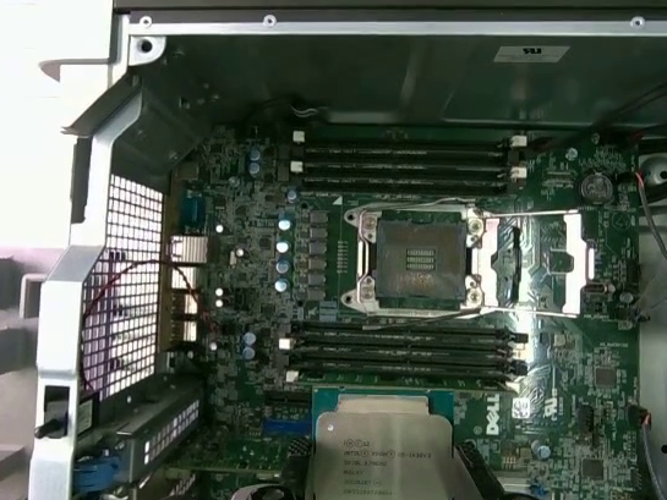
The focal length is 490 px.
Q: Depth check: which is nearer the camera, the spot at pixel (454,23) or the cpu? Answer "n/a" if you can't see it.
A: the cpu
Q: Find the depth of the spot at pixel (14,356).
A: 34.0 cm
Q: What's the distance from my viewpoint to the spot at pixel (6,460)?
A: 33.2 cm
